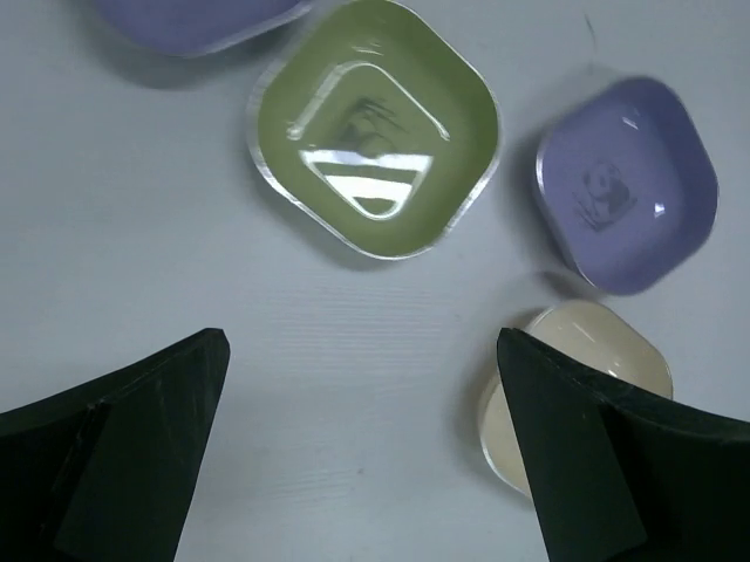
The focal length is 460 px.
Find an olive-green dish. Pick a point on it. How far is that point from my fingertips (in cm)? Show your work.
Where the fingertips would meet: pixel (360, 337), depth: about 14.9 cm
Olive-green dish: pixel (373, 129), depth: about 31.1 cm
Ahead = object depth - fingertip depth = 31.1 - 14.9 = 16.2 cm
Right of the fingertips: about 0.2 cm
Down from the fingertips: about -12.4 cm
Straight-line distance = sqrt(ahead^2 + right^2 + down^2) = sqrt(16.2^2 + 0.2^2 + (-12.4)^2) = 20.4 cm
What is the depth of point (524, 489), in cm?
33.6
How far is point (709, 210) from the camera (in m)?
0.353
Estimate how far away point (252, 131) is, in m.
0.264
